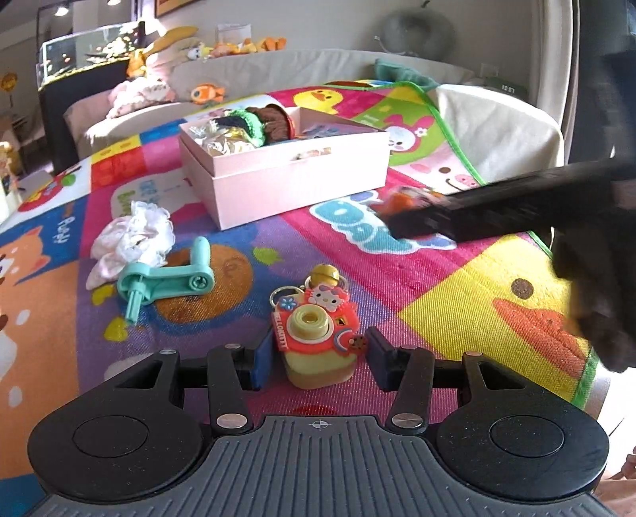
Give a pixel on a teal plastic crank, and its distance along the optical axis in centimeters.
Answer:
[166,282], 18.5 centimeters

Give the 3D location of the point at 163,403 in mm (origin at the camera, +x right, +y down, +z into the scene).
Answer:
(-39, 36, 61)

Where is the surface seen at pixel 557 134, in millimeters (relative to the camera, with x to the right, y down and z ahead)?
(415, -222, 355)

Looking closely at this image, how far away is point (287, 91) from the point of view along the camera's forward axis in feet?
2.000

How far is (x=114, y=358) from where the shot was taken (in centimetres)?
14.3

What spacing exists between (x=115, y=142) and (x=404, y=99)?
1.352 m

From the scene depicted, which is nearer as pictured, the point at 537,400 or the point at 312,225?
the point at 537,400

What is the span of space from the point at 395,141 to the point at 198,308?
0.433 m

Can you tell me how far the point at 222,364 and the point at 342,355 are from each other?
0.058m

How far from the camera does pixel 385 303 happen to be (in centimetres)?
19.3

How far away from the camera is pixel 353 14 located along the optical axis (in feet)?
3.466

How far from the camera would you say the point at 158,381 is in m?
0.071

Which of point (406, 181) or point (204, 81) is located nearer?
point (406, 181)

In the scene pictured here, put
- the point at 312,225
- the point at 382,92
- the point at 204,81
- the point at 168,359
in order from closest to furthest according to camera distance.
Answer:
the point at 168,359 < the point at 312,225 < the point at 382,92 < the point at 204,81

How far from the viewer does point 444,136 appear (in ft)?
1.460

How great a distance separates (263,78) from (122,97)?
109.9cm

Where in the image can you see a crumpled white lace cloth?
[131, 238]

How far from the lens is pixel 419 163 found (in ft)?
1.389

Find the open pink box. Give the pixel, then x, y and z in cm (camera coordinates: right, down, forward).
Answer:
[301,186], at (-1.6, -7.1, 27.6)

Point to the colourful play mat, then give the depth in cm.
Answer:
[437, 278], 21.4 cm

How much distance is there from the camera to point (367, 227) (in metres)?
0.268
